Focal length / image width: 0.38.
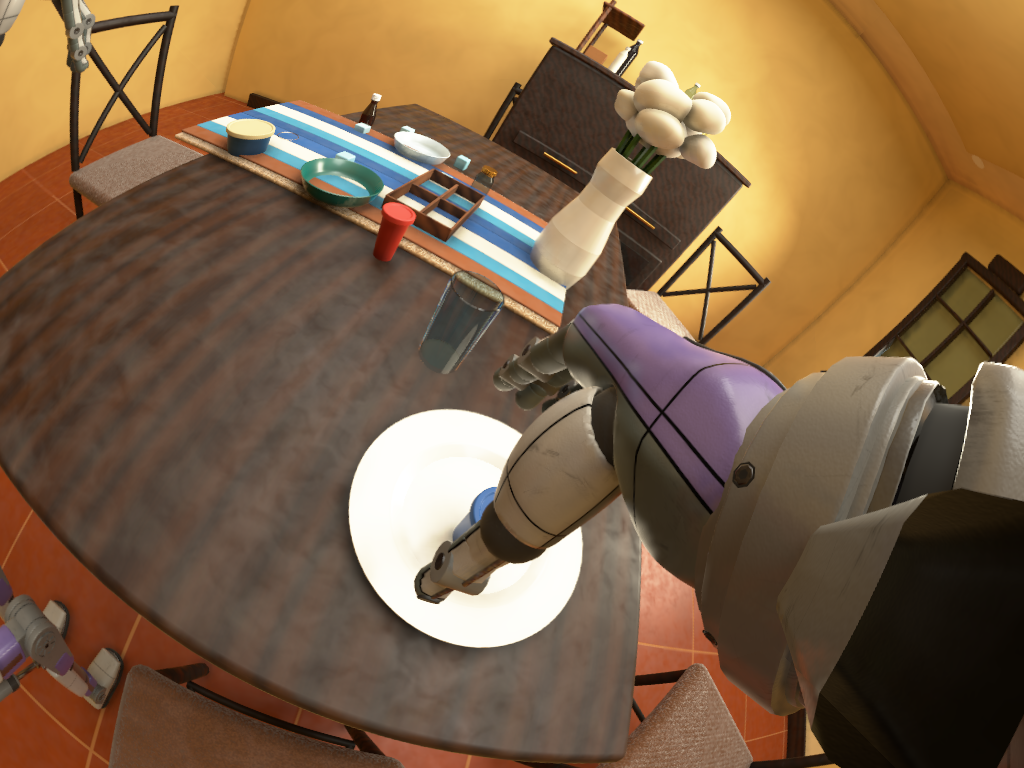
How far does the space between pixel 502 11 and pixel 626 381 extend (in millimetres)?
2879

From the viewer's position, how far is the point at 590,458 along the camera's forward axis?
8.7 cm

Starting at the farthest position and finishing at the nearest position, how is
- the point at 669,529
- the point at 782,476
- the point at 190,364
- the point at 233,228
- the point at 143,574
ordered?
the point at 233,228 > the point at 190,364 > the point at 143,574 > the point at 669,529 > the point at 782,476

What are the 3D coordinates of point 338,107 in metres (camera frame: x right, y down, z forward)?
(-1.336, -2.130, 2.246)

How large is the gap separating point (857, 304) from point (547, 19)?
123.05 inches

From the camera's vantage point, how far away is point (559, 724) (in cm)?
27.8

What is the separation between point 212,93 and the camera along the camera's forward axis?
204.0cm

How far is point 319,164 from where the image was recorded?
588 mm

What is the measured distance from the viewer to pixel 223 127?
0.549m

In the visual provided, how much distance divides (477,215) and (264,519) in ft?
2.369

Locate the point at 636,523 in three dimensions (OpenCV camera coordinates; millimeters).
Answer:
(26, 29, 74)

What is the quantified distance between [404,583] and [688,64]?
2.888 meters

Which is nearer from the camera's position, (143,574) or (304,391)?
(143,574)

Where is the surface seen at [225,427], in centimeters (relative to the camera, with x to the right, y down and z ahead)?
(-27.6, 4.2, 30.1)

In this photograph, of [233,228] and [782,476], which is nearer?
[782,476]

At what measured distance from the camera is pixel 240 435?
12.05 inches

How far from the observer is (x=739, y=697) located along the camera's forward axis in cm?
120.8

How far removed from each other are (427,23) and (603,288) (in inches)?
97.99

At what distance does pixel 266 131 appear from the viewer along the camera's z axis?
20.93 inches

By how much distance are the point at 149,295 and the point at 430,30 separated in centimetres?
273.2

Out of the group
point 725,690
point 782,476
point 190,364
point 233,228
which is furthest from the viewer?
point 725,690

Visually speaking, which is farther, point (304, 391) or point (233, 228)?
point (233, 228)

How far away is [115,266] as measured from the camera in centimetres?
29.6
